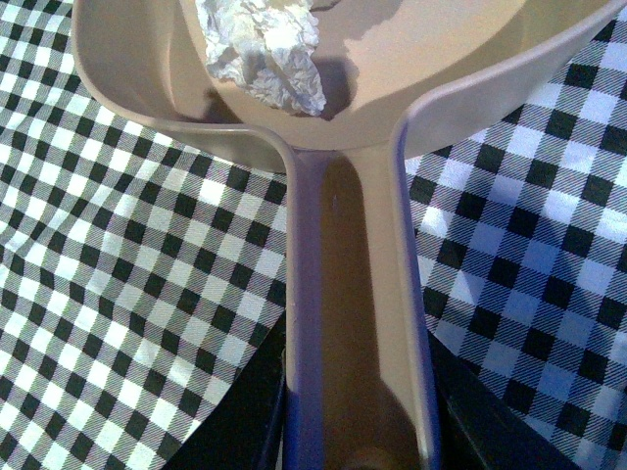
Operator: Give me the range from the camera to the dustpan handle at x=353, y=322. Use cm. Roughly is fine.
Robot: That's 9 centimeters.
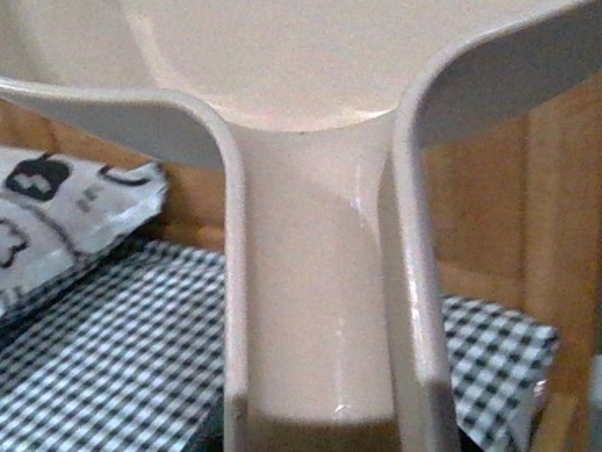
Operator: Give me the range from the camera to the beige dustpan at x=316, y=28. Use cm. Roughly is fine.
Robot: That's 19 centimeters.
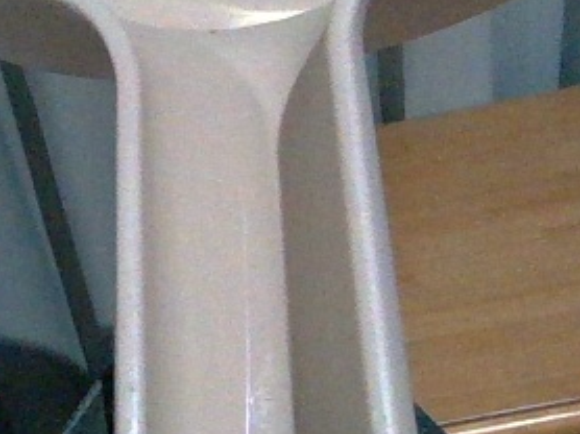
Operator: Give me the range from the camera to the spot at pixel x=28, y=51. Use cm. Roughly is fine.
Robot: That's 12 centimeters.
